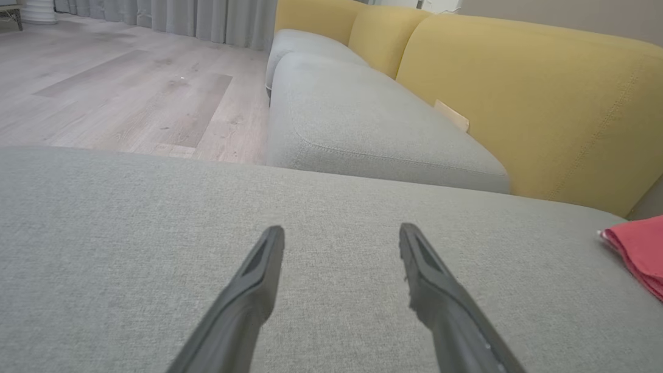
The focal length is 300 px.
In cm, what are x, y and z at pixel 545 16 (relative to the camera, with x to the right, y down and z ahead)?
(80.0, -64.0, 110.1)

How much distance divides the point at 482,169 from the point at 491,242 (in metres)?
0.414

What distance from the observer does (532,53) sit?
2.541ft

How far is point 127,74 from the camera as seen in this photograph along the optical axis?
1.732 meters

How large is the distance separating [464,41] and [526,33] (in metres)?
0.261

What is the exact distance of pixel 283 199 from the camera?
309mm

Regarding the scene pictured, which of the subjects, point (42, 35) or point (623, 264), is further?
point (42, 35)

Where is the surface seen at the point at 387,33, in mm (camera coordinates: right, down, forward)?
(317, -862, 1724)

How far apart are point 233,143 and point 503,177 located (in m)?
1.011

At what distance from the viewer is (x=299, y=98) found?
786 mm

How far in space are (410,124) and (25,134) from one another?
1.238 m

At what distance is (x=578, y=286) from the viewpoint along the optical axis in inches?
10.87

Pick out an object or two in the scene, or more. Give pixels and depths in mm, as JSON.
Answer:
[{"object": "grey seat cushions", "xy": [363, 122], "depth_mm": 672}, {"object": "yellow backrest", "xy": [534, 92], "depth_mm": 738}]

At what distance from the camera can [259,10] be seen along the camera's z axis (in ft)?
10.650

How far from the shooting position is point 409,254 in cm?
9.1

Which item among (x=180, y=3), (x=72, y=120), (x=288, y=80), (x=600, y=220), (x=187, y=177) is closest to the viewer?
(x=187, y=177)

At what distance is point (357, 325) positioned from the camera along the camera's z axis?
0.191 meters

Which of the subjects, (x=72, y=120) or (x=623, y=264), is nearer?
(x=623, y=264)
